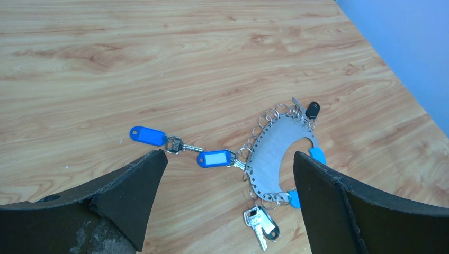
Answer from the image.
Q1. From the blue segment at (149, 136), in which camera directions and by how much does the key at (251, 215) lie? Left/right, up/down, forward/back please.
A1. Right: 5.4 in; down: 4.1 in; back: 0.1 in.

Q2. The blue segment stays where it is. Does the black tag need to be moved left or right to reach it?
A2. Left.

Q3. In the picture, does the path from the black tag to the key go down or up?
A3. Down.

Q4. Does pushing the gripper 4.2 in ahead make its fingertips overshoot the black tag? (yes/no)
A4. No.

